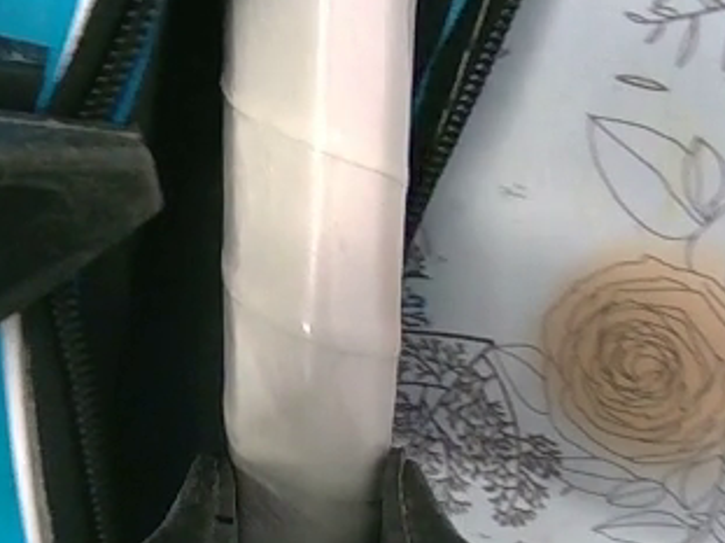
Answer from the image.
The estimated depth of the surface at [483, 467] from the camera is 18.4 centimetres.
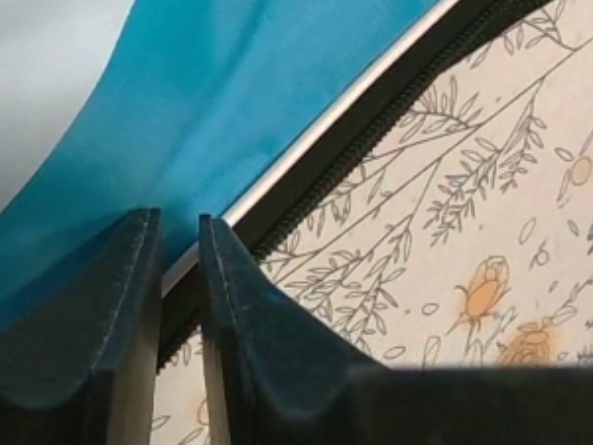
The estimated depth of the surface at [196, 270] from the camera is 16.3 centimetres.
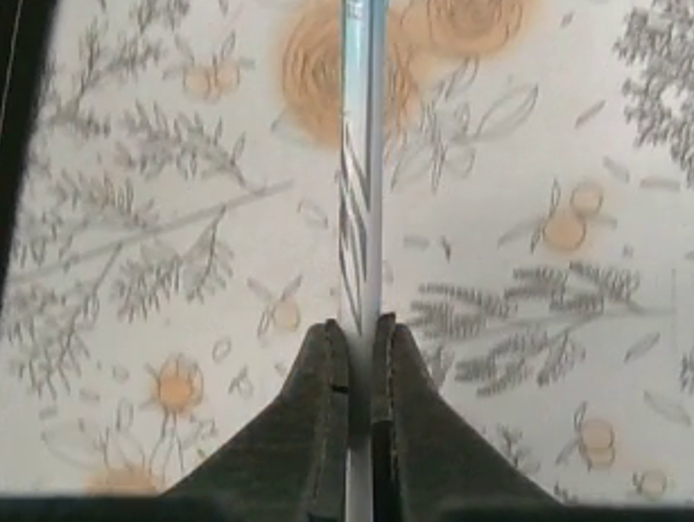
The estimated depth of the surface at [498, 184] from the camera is 25.0 centimetres.
